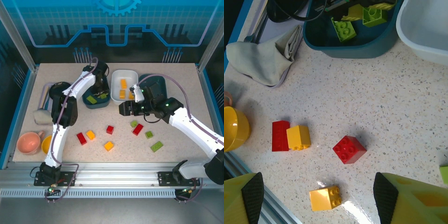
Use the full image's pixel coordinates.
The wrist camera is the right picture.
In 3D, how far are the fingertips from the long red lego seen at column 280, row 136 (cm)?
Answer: 29.8
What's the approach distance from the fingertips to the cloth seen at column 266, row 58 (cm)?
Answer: 40.8
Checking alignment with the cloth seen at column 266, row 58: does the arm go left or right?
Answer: left
